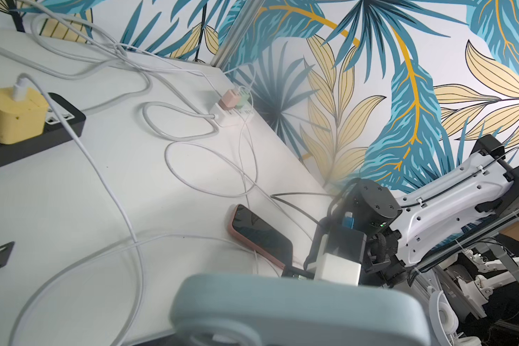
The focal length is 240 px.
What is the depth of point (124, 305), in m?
0.26
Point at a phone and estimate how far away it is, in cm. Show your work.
Location: (250, 229)
Edges: (232, 216), (292, 260)
Apparent size = sqrt((292 - 232)**2 + (260 - 216)**2) = 74 px
Actual size ~ 15.0 cm
Depth = focal length * actual size / apparent size = 240 * 15.0 / 74 = 48.6 cm
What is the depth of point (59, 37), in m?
0.43
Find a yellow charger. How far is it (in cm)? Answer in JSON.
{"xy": [18, 115], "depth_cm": 23.1}
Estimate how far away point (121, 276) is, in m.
0.27
